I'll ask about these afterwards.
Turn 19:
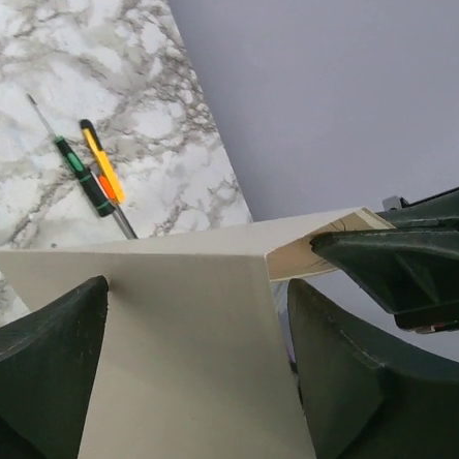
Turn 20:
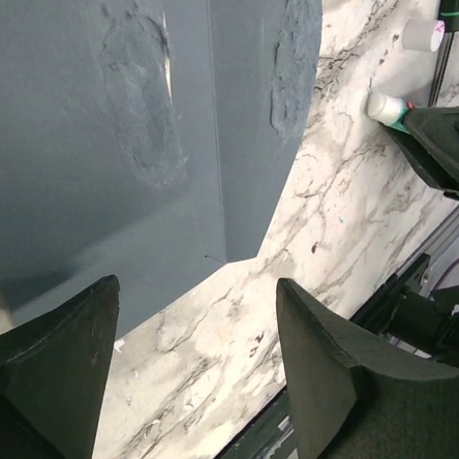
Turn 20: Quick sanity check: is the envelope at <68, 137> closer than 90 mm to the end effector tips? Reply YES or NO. YES.
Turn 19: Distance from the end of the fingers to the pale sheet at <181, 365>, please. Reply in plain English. The straight-line distance between the gripper tips and the pale sheet at <181, 365> is 28 mm.
